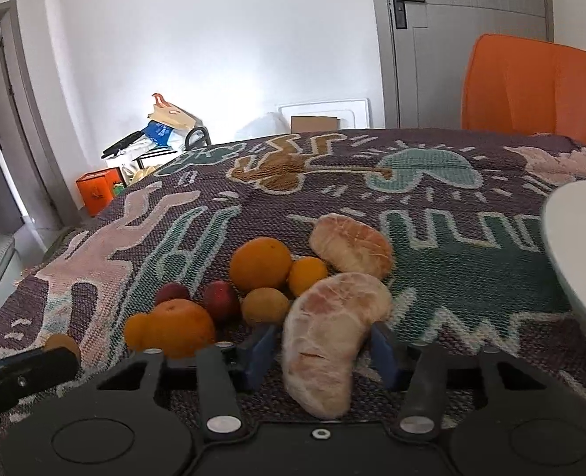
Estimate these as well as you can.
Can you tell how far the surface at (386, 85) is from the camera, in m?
Maybe 1.422 m.

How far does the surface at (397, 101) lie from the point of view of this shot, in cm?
It's about 145.2 cm away.

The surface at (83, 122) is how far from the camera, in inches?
I'd say 79.6 in.

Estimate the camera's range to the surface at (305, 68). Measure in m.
Somewhere near 1.487 m.

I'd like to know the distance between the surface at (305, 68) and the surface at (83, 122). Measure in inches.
Around 68.4 in.

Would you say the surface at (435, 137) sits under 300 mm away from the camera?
nope

